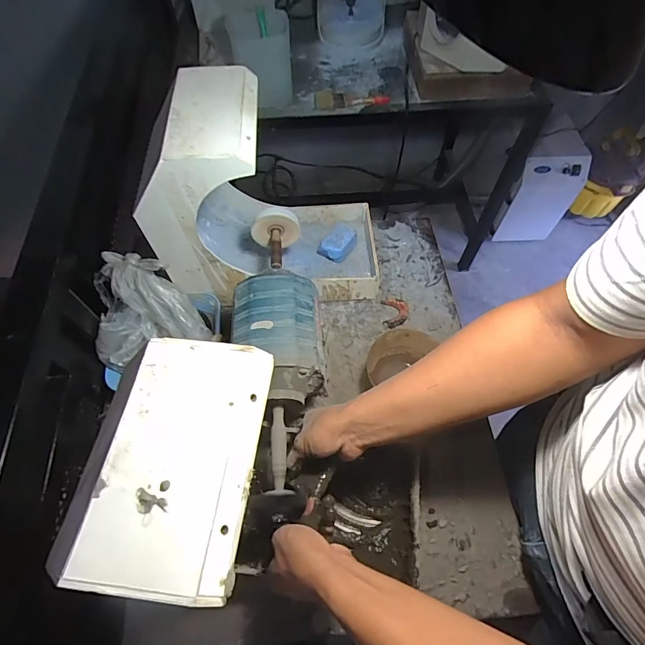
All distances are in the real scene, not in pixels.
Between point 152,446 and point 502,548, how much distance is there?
50.9 cm

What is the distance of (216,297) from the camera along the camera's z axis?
0.71 m

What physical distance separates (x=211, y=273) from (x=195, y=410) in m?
0.38

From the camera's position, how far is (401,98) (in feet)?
3.49

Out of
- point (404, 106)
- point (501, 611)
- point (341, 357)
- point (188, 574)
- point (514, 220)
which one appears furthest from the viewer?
point (514, 220)

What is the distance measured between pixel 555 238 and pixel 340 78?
110.5cm

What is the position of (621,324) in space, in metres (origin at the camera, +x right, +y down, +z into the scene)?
(0.243, 0.002, 0.323)

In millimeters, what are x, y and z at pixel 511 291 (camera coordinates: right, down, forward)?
(767, -124, 1613)

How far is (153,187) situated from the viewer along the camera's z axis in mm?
501

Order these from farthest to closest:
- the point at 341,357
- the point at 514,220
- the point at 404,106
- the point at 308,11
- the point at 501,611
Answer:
the point at 514,220
the point at 308,11
the point at 404,106
the point at 341,357
the point at 501,611

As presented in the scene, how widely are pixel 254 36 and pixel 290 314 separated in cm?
74.9

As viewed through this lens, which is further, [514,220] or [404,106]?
[514,220]

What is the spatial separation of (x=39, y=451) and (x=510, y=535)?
697 millimetres

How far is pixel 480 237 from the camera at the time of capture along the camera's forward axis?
1.59 m

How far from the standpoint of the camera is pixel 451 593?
53.0 cm

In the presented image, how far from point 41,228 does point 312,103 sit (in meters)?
0.77

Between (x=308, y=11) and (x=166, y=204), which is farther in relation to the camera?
(x=308, y=11)

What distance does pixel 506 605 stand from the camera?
1.719ft

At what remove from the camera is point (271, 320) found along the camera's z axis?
531 millimetres

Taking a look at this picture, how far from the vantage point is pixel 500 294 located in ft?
5.29

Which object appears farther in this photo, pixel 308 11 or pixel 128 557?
pixel 308 11

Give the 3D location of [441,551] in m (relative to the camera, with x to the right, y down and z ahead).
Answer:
(0.166, 0.322, 0.557)

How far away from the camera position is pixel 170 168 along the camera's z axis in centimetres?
47.6
